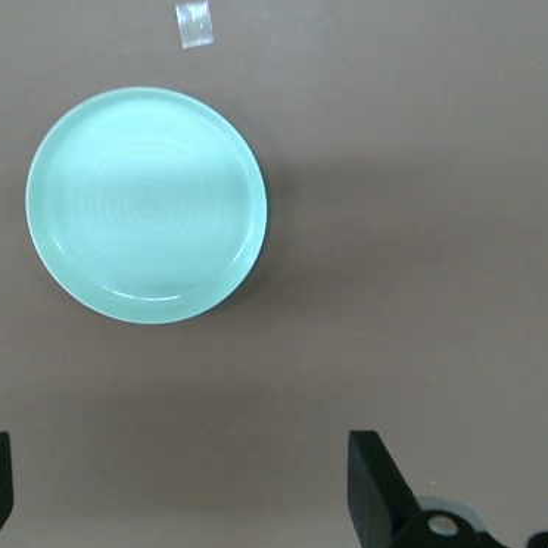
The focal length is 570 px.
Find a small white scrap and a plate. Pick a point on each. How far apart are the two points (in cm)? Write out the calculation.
Small white scrap: at (193, 16), depth ~ 41.4 cm
Plate: at (148, 201), depth ~ 44.8 cm
Offset across the image ~ 13.7 cm
Depth offset = 44.8 - 41.4 = 3.4 cm
Straight-line distance = sqrt(offset across the image**2 + depth offset**2) = sqrt(13.7**2 + 3.4**2) = 14.1 cm
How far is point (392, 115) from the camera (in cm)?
42.7
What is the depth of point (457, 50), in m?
0.413
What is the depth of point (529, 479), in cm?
50.1
